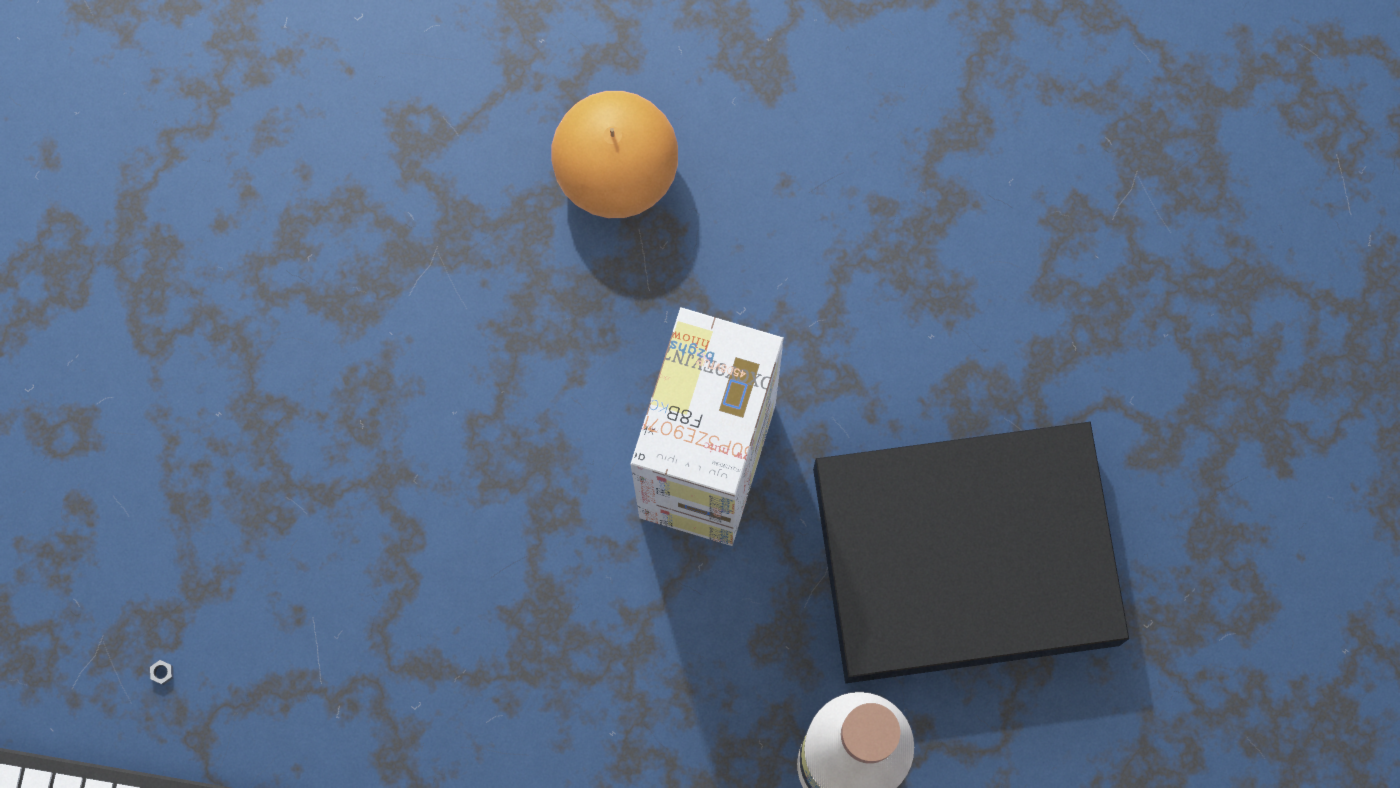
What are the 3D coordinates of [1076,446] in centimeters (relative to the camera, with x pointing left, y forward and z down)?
(-23.2, 144.9, 3.2)

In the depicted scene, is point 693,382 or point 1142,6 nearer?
point 693,382

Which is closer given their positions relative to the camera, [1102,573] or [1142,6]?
[1102,573]

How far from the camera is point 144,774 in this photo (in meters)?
1.429

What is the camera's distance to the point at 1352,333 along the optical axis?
1.502 meters

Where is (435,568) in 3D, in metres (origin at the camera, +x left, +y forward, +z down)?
(0.165, 1.470, 0.109)

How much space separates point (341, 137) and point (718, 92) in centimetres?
24.8

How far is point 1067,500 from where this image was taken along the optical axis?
144.1 cm

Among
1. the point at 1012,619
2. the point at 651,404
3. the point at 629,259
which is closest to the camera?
the point at 651,404

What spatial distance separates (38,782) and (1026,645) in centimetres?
60.3

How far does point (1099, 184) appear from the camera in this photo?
60.07 inches

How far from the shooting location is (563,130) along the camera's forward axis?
1472 millimetres

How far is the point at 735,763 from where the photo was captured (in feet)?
4.731

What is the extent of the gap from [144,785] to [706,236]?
489 mm

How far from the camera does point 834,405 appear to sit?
4.898ft

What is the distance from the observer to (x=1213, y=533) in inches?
58.01

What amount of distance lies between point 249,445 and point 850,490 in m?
0.381
